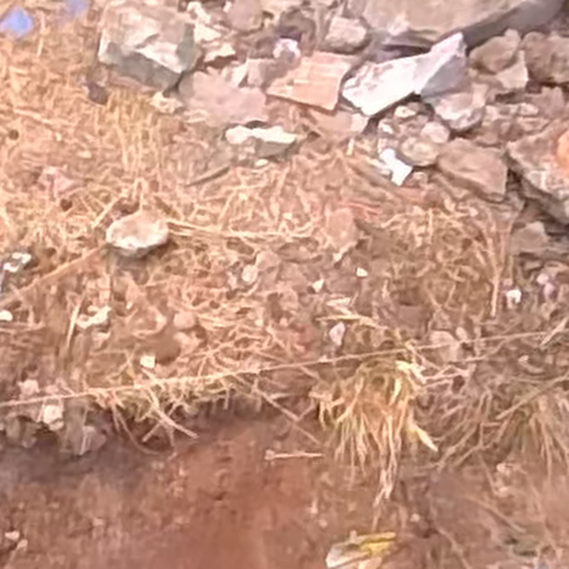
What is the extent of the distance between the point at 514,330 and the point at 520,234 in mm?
139

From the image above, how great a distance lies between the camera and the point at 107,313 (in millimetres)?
1101

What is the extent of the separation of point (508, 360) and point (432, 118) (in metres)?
0.35

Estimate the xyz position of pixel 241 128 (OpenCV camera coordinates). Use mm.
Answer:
(-58, -208, 1281)

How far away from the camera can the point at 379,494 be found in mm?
1090

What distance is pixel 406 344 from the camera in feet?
3.76

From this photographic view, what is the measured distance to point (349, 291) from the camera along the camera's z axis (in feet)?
3.88

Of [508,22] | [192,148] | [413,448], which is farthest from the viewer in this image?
[508,22]

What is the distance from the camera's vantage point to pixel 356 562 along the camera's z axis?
1064 millimetres

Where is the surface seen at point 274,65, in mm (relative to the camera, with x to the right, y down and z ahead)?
(-14, -305, 1346)

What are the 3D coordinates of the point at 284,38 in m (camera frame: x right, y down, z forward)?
(-0.001, -0.353, 1.387)

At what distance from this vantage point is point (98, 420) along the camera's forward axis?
1062 mm

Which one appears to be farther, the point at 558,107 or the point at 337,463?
the point at 558,107

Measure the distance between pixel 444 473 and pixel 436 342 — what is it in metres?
0.15

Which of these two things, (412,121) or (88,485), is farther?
(412,121)

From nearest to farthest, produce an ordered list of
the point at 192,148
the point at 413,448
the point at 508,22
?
the point at 413,448 → the point at 192,148 → the point at 508,22

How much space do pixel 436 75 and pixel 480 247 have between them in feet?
0.84

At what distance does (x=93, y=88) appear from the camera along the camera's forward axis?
1.27 meters

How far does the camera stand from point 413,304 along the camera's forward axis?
1179mm

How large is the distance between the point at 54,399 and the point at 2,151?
347mm

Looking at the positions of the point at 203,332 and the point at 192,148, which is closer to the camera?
the point at 203,332

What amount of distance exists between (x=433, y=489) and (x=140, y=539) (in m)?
0.36

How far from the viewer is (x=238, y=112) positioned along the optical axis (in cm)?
129.2
